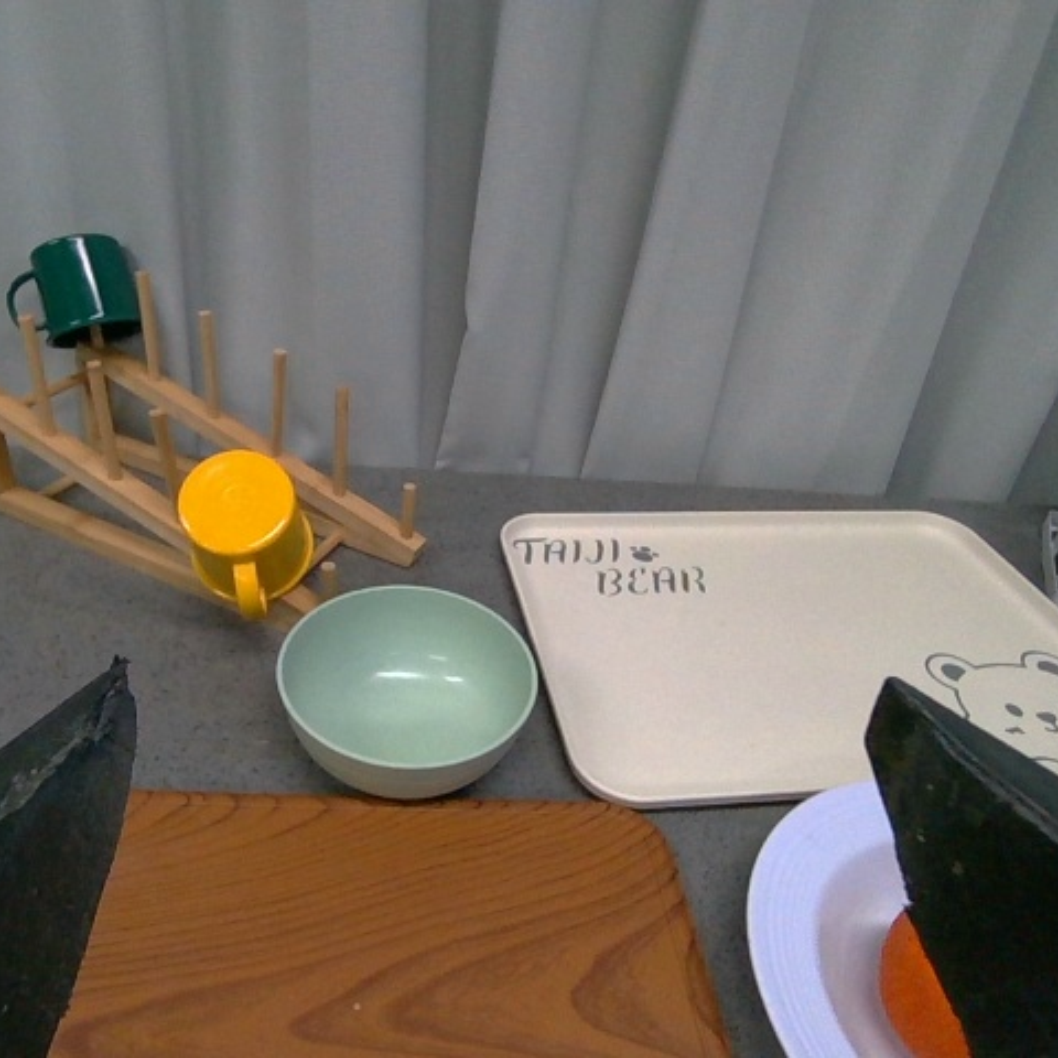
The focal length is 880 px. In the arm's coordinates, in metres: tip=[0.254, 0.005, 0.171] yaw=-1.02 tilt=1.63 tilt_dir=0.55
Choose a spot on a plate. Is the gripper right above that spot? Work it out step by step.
Plate: at (827, 887)
Where the gripper would land: below the picture
Gap right in the picture ≈ 0.189 m
Gap up in the picture ≈ 0.205 m
Picture right, in the arm's axes = (cos(yaw), sin(yaw)) = (cos(-1.02), sin(-1.02)) = (0.523, -0.852)
Picture up, in the arm's axes = (-sin(yaw), cos(yaw)) = (0.852, 0.523)
Move = gap right × picture right + gap up × picture up = 0.189 × (0.523, -0.852) + 0.205 × (0.852, 0.523) = (0.274, -0.054) m
Goal = tip + move = (0.254, 0.005) + (0.274, -0.054) = (0.528, -0.049) m
Length of the move = √(0.274² + (-0.054)²) = 0.279 m
Lined up (within 0.02 m)? 0.279 ≥ 0.02, so no
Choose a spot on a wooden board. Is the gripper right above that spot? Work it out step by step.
Wooden board: at (322, 926)
Where the gripper would land: below the picture
Gap right in the picture ≈ -0.042 m
Gap up in the picture ≈ 0.186 m
Picture right, in the arm's axes = (cos(yaw), sin(yaw)) = (cos(-1.02), sin(-1.02)) = (0.523, -0.852)
Picture up, in the arm's axes = (-sin(yaw), cos(yaw)) = (0.852, 0.523)
Move = gap right × picture right + gap up × picture up = -0.042 × (0.523, -0.852) + 0.186 × (0.852, 0.523) = (0.137, 0.133) m
Goal = tip + move = (0.254, 0.005) + (0.137, 0.133) = (0.391, 0.138) m
Length of the move = √(0.137² + 0.133²) = 0.191 m
Lined up (within 0.02 m)? 0.191 ≥ 0.02, so no
